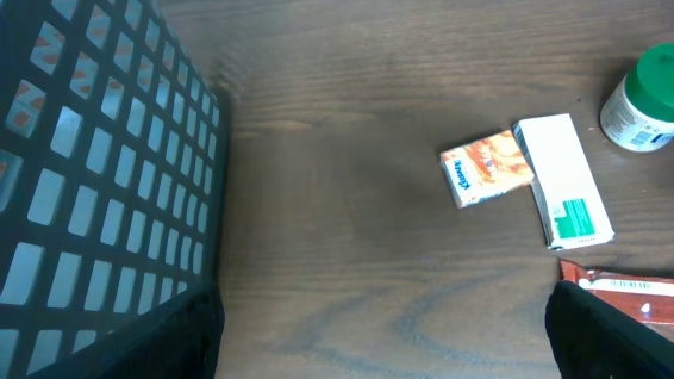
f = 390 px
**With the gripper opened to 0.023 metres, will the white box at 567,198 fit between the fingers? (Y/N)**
N.

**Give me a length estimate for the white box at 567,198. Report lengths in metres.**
Approximately 0.124 metres.

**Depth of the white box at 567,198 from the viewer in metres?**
Approximately 0.345 metres.

